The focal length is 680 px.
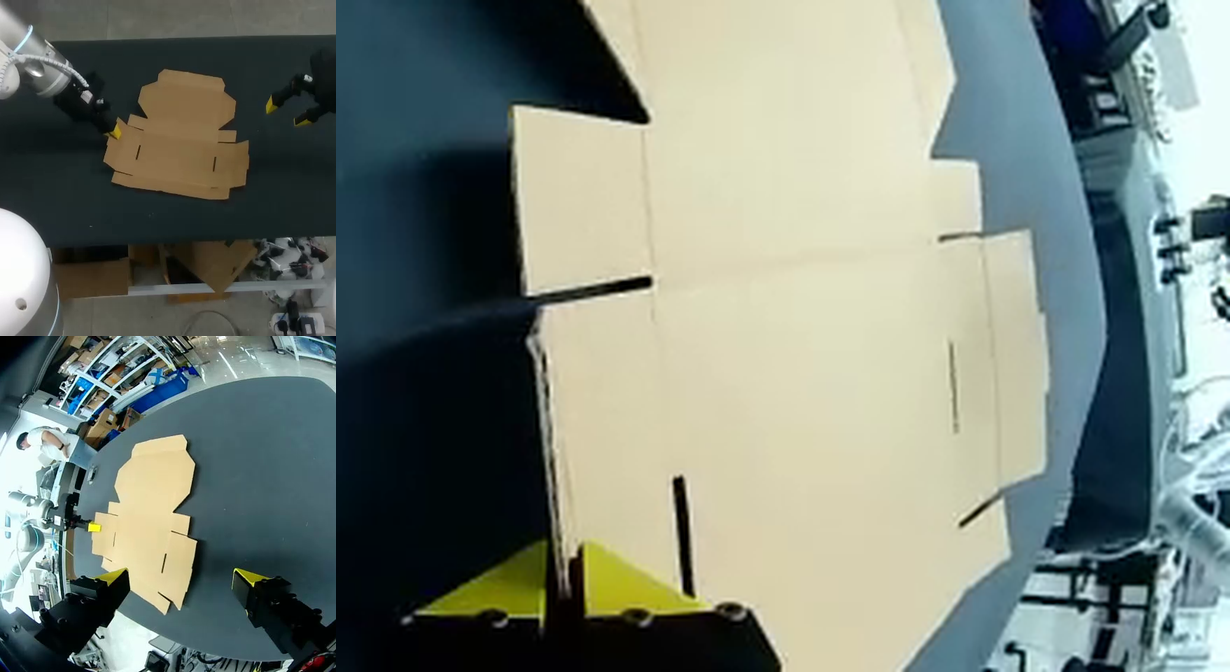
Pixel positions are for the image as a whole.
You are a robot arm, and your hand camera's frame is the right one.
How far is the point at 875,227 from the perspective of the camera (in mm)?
226

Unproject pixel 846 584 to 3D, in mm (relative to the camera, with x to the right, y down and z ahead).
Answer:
(25, 80, 212)

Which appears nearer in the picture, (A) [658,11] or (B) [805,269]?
(A) [658,11]

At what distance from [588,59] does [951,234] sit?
0.18 m

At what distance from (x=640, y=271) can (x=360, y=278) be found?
5.9 cm

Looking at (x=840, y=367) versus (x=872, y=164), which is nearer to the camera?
(x=840, y=367)

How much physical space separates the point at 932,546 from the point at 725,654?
0.681 ft

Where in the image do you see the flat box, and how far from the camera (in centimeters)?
[785,291], 18.3 centimeters

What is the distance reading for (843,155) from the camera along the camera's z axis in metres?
0.21

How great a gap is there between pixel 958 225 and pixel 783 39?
0.429 feet

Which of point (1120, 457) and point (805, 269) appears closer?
point (805, 269)

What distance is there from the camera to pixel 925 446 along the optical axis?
0.840 ft

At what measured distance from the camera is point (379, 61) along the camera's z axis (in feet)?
0.37

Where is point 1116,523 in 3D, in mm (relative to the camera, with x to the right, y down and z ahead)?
(768, 401, 1321)

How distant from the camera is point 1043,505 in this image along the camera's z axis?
1.514 feet

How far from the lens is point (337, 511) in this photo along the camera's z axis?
102 millimetres

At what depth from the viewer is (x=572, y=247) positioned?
0.13 m

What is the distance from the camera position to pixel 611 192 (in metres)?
0.14
